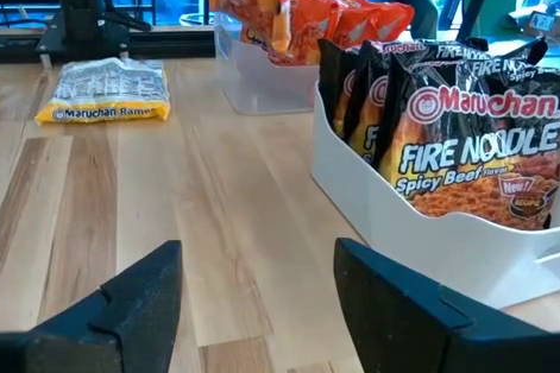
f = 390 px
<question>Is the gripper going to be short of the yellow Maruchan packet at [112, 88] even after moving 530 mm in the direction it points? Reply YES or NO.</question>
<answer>NO</answer>
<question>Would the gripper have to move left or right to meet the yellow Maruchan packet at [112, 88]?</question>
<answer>Left</answer>
